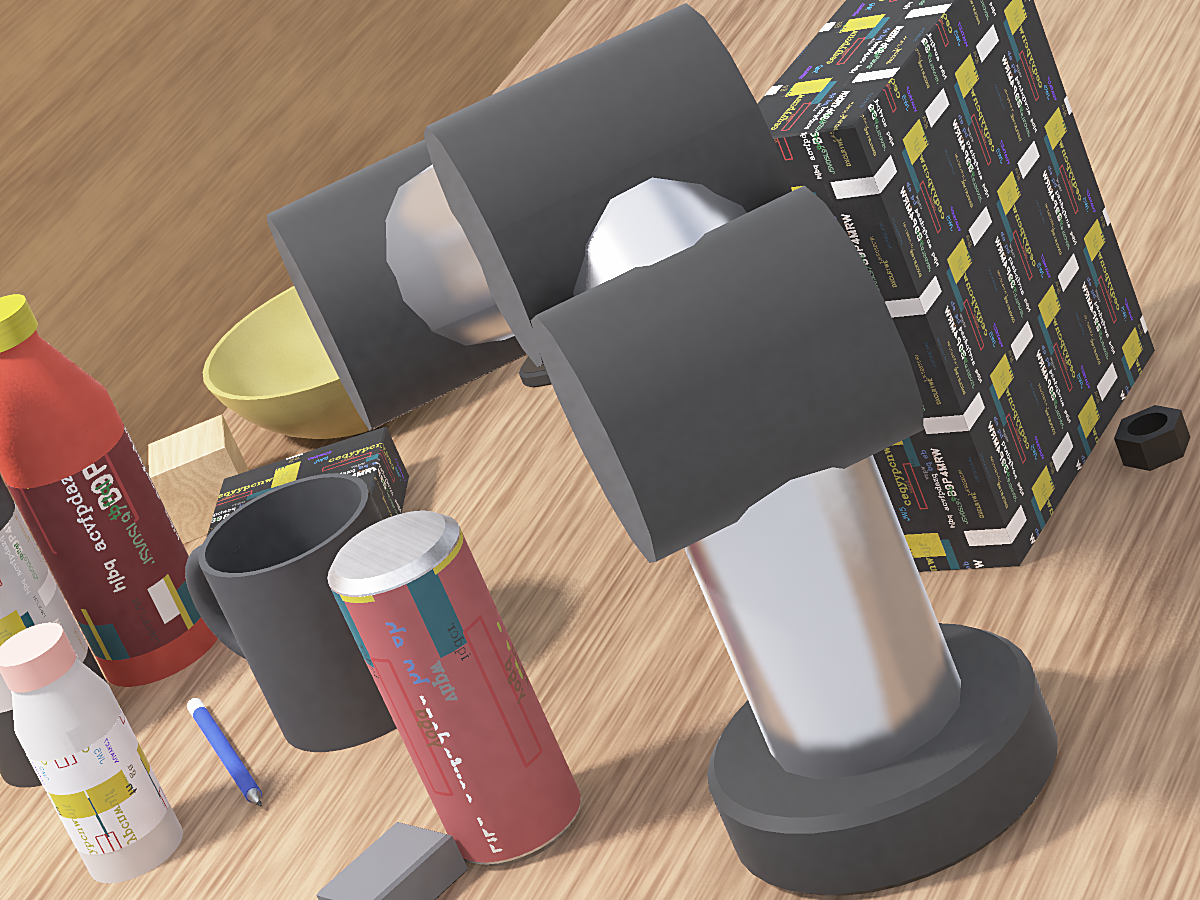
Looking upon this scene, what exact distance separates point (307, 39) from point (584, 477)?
88.8cm

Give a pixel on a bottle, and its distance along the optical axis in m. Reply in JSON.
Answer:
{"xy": [87, 757], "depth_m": 1.447}

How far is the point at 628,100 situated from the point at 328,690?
349 mm

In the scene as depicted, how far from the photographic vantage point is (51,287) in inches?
85.98

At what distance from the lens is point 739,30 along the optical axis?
2068mm

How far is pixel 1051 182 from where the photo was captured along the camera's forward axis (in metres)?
1.469

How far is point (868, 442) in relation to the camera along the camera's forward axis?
1222mm

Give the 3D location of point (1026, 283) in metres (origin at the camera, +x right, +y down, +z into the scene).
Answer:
(0.171, -0.067, 1.445)

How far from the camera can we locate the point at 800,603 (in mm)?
1238

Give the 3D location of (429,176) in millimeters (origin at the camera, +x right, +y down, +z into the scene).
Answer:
(-65, -104, 1361)

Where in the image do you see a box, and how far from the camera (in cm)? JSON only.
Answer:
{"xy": [969, 256], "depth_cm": 140.7}

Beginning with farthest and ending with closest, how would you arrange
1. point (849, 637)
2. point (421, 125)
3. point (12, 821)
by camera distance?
point (421, 125) → point (12, 821) → point (849, 637)

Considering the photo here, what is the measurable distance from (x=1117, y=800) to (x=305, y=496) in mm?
421

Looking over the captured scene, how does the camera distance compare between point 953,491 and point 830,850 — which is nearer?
point 830,850

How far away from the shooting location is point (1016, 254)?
4.722ft

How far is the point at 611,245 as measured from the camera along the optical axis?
48.62 inches

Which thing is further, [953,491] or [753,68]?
[753,68]

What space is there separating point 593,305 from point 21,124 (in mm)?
1036

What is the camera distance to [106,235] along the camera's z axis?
2237 millimetres
